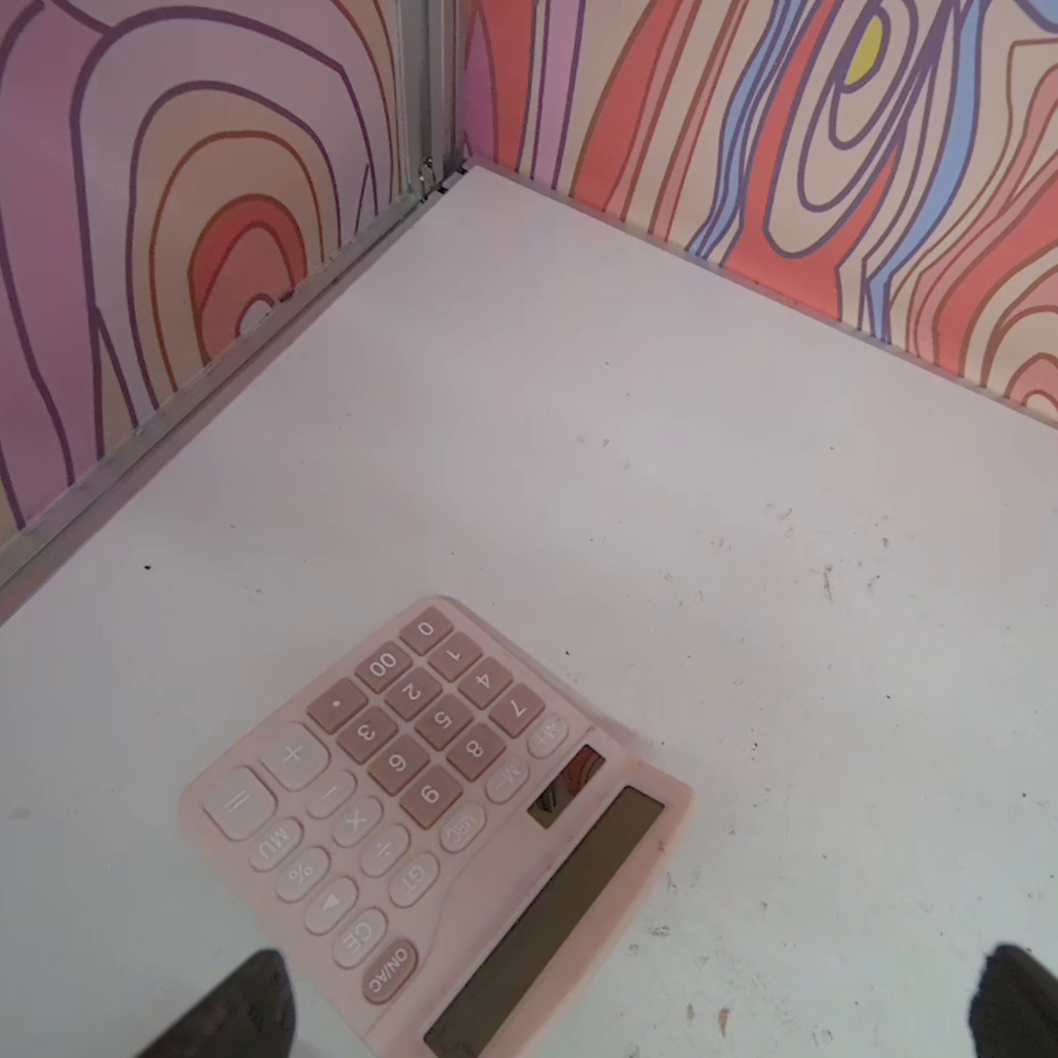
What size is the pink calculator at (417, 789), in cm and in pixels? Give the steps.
Real size: about 14.3 cm
Endpoints: (320, 675), (581, 982)
Apparent size = sqrt((581 - 320)^2 + (982 - 675)^2) = 403 px
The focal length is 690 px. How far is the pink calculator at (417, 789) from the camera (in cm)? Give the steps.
Distance = focal length * real size / apparent size = 690 * 14.3 / 403 = 24.5 cm
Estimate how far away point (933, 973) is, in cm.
27.2
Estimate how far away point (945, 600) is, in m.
0.376
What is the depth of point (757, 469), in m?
0.396
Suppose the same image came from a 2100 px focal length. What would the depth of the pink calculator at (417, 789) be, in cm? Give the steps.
Distance = focal length * real size / apparent size = 2100 * 14.3 / 403 = 74.5 cm
